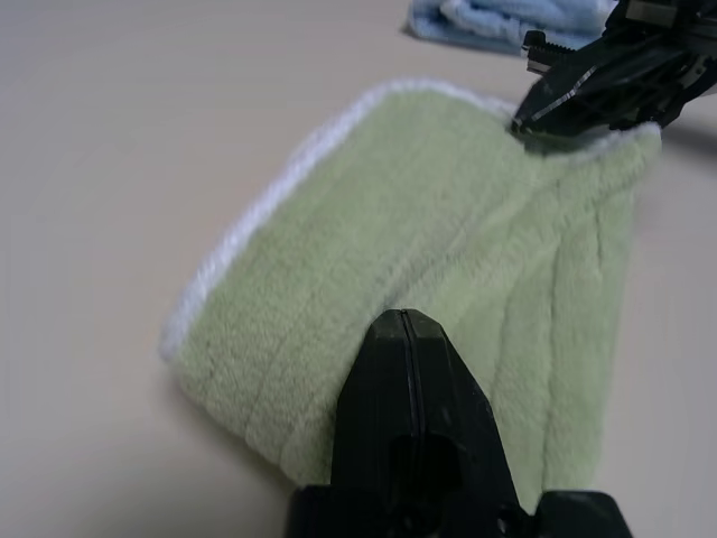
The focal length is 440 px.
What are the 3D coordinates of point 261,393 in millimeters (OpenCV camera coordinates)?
(-33, 42, 152)

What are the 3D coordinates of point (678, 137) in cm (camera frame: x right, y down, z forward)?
(20.6, -8.7, 28.2)

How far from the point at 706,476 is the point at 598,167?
0.524 feet

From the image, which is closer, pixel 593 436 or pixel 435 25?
pixel 593 436

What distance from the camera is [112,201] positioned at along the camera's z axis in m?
0.207

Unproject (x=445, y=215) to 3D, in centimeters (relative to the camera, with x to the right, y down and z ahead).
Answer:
(4.1, -2.7, 20.9)

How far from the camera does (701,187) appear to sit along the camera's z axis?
0.247 m

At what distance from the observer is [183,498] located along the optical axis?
0.123 meters

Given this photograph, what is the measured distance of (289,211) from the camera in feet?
0.660

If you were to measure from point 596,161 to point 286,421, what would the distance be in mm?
212

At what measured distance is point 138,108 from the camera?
10.47 inches

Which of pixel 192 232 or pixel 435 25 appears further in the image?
pixel 435 25

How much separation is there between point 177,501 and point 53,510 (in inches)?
1.28

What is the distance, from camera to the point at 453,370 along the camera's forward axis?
4.63 inches

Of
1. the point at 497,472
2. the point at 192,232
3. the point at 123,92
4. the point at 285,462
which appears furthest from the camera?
the point at 123,92

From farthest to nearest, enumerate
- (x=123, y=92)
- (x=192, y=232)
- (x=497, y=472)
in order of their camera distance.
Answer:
(x=123, y=92) > (x=192, y=232) > (x=497, y=472)

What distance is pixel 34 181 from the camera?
21.5 centimetres

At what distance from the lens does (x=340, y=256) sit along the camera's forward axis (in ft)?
0.612

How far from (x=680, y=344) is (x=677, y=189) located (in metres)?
0.114

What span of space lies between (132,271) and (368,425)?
12.7cm

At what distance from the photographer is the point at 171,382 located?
0.491 feet

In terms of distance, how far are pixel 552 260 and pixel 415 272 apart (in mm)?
71

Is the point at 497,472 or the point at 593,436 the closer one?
the point at 497,472
